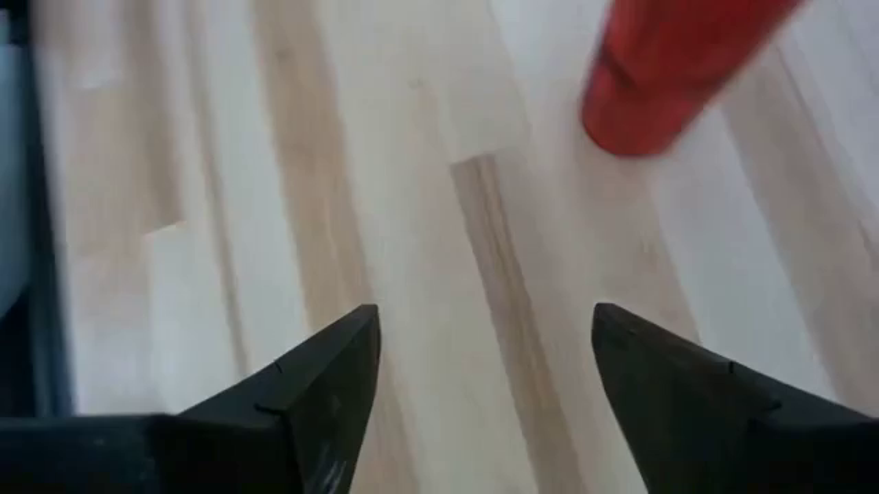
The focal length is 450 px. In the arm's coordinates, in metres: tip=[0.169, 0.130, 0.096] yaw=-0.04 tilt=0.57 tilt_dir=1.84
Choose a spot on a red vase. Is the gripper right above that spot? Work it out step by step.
Red vase: pixel (654, 85)
Spot straight below the gripper: (509, 326)
Gap right in the image ≈ 0.056 m
Gap up in the image ≈ 0.083 m
Image right, in the arm's axes = (cos(yaw), sin(yaw)) = (cos(-0.04), sin(-0.04)) = (0.999, -0.040)
Image up, in the arm's axes = (-sin(yaw), cos(yaw)) = (0.040, 0.999)
Move = gap right * image right + gap up * image up = 0.056 * (0.999, -0.040) + 0.083 * (0.040, 0.999) = (0.059, 0.081) m
Goal = tip + move = (0.169, 0.130) + (0.059, 0.081) = (0.228, 0.211) m
Distance to move = sqrt(0.059^2 + 0.081^2) = 0.100 m
Lined up (within 0.02 m)? 0.100 >= 0.02, so no
